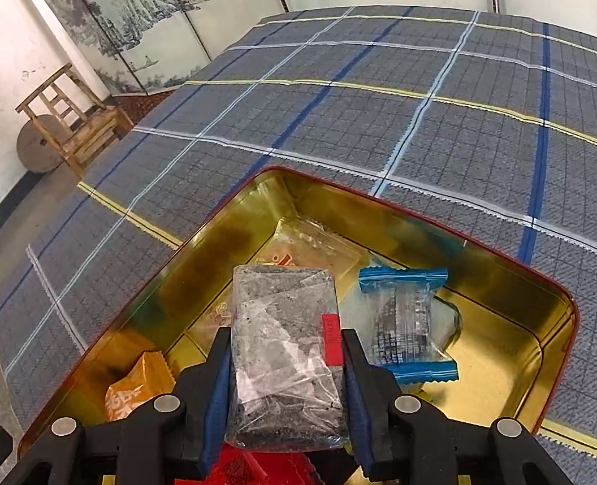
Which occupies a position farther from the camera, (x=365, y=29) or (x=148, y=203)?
(x=365, y=29)

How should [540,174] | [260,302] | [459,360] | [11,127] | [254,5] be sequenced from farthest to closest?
1. [11,127]
2. [254,5]
3. [540,174]
4. [459,360]
5. [260,302]

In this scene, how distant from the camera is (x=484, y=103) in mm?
249

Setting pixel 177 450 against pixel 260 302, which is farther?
pixel 260 302

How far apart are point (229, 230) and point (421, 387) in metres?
0.129

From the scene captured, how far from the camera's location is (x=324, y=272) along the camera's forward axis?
0.120 metres

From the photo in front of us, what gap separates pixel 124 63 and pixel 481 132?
1.650 meters

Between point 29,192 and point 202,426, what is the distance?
3.143 m

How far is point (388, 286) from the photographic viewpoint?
0.143 meters

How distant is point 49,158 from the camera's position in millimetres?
2144

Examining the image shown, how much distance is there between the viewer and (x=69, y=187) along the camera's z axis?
1953mm

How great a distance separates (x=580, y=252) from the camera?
6.00 inches

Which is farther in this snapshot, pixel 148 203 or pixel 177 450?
pixel 148 203

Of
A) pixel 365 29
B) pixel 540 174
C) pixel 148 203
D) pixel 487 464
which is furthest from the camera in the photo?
pixel 365 29

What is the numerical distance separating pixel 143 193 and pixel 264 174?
0.179m

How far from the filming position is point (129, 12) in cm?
103.6

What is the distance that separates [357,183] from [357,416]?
178mm

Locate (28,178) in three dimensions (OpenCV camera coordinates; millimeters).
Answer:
(-2216, -539, 2203)

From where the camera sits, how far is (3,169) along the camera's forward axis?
2.010m

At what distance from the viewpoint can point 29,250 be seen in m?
0.340

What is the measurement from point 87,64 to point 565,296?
2.279 metres

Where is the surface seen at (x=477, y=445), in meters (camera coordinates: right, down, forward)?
(0.043, 0.047, 0.064)

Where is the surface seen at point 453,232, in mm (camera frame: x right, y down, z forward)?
(63, -4, 132)
